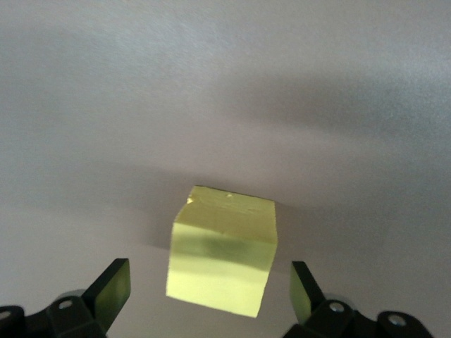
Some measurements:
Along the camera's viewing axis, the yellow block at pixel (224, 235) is 16.0 centimetres out.
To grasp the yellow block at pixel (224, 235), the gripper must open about 6.1 centimetres.
